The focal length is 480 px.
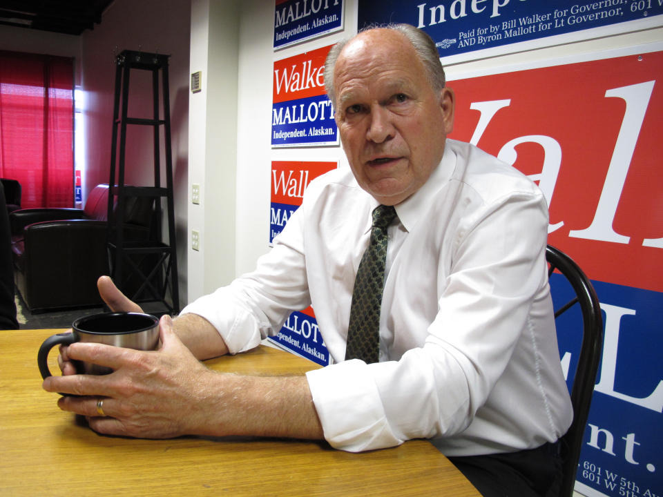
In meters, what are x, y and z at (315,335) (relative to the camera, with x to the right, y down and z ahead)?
(-0.09, 0.49, 2.73)

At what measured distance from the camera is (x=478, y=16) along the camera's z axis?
1798 millimetres

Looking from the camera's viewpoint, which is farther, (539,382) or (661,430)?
(661,430)

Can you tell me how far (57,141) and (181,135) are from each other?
14.7 feet

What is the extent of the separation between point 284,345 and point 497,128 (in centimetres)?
192

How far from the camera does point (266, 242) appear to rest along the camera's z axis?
3.25 m

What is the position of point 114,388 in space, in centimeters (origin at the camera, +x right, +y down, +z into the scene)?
(-30, 19, 66)

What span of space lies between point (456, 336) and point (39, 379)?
719 mm

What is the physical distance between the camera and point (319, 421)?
68 cm

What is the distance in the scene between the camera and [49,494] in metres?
0.53

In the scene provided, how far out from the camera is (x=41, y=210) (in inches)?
214

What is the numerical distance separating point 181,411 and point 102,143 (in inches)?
282

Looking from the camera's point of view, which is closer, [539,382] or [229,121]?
[539,382]

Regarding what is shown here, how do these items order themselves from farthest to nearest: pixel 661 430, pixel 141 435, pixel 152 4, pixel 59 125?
pixel 59 125, pixel 152 4, pixel 661 430, pixel 141 435

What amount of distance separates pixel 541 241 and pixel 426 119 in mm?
360

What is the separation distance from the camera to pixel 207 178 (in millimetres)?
3506

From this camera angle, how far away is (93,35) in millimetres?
6996

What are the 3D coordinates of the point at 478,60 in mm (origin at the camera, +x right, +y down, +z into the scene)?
(556, -709, 1819)

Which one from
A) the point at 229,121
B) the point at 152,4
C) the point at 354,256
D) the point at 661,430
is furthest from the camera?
the point at 152,4

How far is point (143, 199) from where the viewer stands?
426 centimetres

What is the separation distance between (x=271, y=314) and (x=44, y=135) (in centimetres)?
778

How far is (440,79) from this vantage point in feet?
3.60

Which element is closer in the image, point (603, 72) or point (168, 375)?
point (168, 375)
